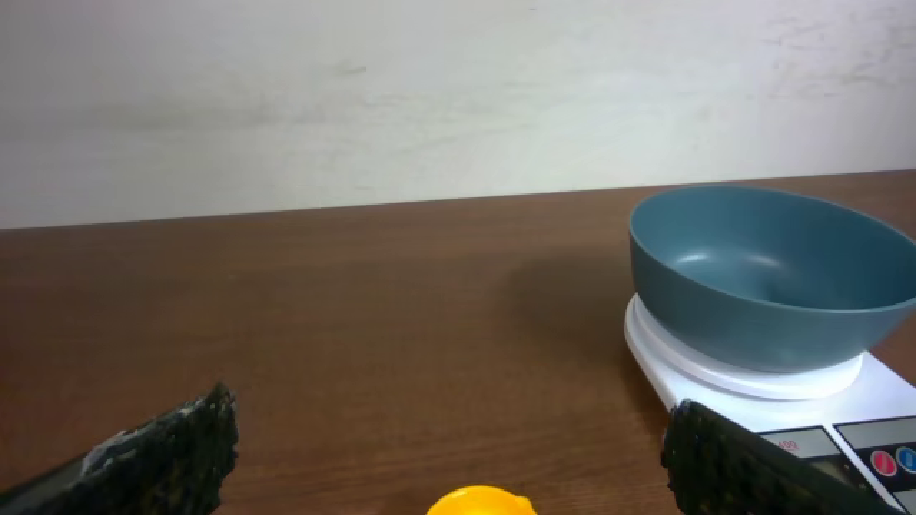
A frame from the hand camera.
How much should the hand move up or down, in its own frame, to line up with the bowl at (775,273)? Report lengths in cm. down by 9.7 centimeters
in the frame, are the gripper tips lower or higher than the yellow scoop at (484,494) higher
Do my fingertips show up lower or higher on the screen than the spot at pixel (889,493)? higher
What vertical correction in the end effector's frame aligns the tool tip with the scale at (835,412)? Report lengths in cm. down by 13.1 centimeters
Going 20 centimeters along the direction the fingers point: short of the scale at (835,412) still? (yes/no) no
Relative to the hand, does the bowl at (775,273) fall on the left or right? right
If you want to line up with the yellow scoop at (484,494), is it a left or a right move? right
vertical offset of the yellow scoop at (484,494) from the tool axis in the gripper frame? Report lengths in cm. down by 12.9 centimeters
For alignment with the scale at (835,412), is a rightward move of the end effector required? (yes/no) yes
